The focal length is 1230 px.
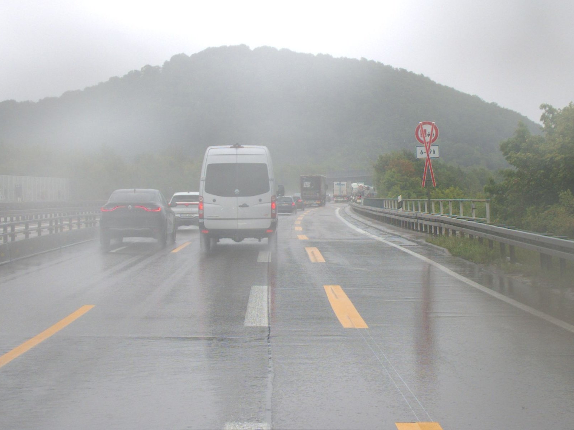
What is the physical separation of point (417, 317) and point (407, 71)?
7.55 metres

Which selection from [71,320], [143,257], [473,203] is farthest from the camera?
[473,203]

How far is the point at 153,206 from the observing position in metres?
32.4

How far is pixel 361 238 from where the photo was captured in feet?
126

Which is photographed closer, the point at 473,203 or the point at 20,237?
the point at 20,237

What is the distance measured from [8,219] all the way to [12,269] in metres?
1.04

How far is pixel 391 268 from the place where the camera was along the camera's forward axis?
126 feet

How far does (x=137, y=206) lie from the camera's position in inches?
1269

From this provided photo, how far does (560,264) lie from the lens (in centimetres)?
2170

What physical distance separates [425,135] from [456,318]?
566cm

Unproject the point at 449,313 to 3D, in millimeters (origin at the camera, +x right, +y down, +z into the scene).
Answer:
(5027, 3046, 38175)

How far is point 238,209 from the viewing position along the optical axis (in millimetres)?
29700

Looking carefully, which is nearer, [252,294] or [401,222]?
[252,294]

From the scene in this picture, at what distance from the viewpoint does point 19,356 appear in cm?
1154

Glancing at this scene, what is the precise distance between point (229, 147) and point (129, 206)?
3.84 m

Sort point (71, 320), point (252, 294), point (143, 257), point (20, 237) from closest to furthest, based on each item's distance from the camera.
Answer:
point (71, 320) → point (20, 237) → point (252, 294) → point (143, 257)

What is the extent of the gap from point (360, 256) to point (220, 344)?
385 inches

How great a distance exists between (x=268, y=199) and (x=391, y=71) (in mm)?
10007

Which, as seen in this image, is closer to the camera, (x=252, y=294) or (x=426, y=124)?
(x=252, y=294)

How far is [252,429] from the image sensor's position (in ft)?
25.9

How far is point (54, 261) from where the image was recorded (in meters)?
30.1

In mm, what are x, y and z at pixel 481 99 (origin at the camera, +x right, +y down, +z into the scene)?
(5982, -3536, 37904)

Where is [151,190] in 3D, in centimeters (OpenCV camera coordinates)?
(-329, -60, 2969)
